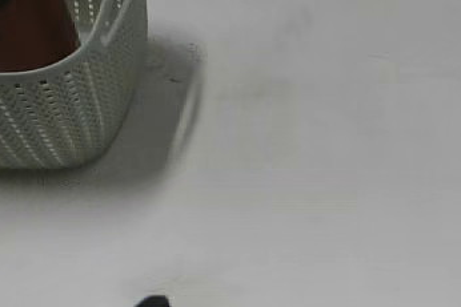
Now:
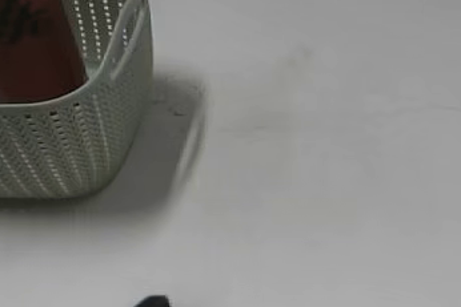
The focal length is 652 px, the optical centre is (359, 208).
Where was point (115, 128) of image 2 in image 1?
[108, 96]
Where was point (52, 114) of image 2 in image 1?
[42, 83]
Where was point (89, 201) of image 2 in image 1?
[85, 171]
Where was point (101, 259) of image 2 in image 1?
[98, 232]
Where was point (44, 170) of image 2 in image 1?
[37, 140]
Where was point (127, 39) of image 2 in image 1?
[120, 1]
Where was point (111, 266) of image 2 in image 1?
[107, 238]
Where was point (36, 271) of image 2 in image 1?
[31, 244]
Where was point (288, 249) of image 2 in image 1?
[288, 221]
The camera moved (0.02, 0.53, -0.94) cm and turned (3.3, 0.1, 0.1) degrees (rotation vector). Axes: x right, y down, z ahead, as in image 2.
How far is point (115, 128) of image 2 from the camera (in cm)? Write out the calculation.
Match in image 1: (108, 96)
Lens distortion: small
Corrected for the turn = (108, 96) rotated by (-3.3, -0.1, -0.1) degrees = (109, 135)
Parallax in y = 135 − 128 = 7 px, too small to triangulate
Depth ≈ 36.6 cm
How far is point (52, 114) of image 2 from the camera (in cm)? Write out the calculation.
Match in image 1: (42, 83)
Lens distortion: small
Corrected for the turn = (42, 83) rotated by (-3.3, -0.1, -0.1) degrees = (43, 122)
Parallax in x = 43 − 52 = -9 px, too small to triangulate
Depth ≈ 32.2 cm
